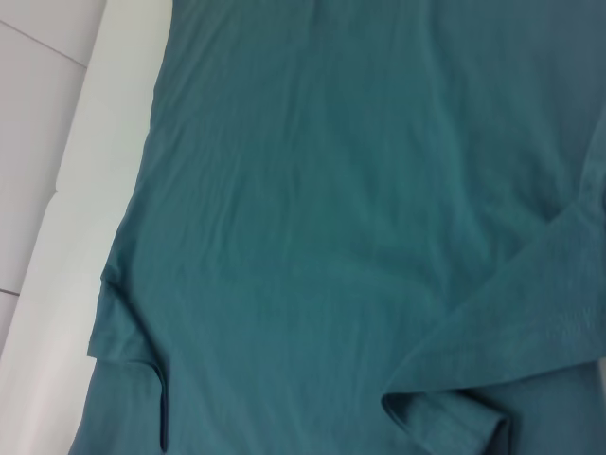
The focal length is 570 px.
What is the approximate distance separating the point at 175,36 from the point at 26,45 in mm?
334

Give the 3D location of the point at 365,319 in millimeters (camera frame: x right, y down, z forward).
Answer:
(35, 56, 355)

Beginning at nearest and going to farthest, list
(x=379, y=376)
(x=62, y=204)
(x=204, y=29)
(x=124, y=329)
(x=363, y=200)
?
(x=379, y=376) < (x=363, y=200) < (x=124, y=329) < (x=204, y=29) < (x=62, y=204)

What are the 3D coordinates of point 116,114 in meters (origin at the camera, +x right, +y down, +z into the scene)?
(-0.264, -0.159, 0.794)

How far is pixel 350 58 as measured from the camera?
453 mm

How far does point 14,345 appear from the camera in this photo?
2.574ft

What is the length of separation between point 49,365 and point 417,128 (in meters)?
0.532

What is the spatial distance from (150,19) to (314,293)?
0.595 meters

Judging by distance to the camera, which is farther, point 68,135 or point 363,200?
point 68,135

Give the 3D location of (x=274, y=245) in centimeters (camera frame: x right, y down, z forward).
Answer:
(-2.7, 1.2, 44.5)

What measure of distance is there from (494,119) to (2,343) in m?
0.775

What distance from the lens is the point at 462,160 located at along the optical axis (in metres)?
0.340

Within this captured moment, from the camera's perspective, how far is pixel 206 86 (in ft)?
2.034

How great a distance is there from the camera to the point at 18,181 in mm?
880

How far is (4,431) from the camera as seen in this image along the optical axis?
713 mm

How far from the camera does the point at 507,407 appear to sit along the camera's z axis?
26.9 centimetres

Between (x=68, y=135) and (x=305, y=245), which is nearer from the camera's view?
(x=305, y=245)

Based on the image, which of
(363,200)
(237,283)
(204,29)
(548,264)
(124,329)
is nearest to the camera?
(548,264)

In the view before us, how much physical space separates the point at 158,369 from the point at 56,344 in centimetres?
25.5

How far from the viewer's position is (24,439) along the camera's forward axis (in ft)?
2.173

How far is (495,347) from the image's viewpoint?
27.6 cm

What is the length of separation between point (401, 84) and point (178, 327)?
0.909ft

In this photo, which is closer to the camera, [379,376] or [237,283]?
[379,376]
